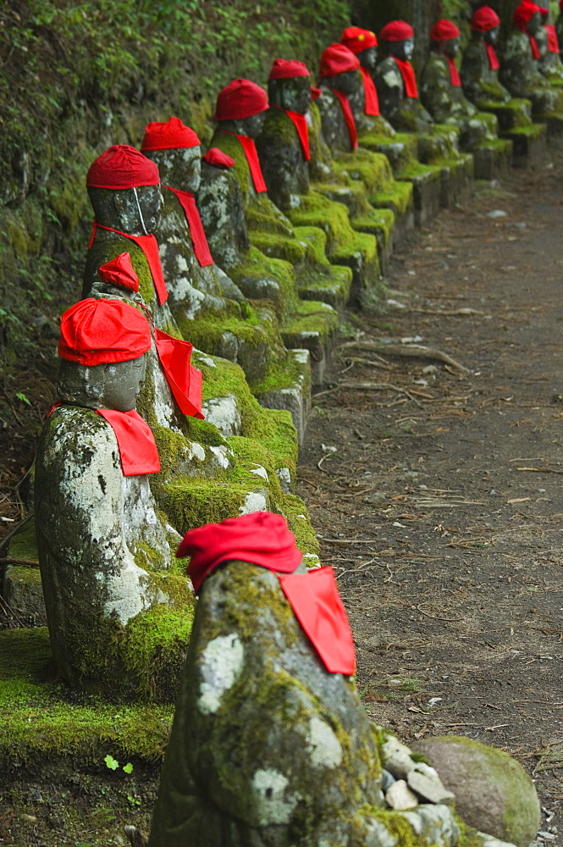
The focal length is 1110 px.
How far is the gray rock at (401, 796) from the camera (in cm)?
247.9
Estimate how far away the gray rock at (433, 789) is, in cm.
254.1
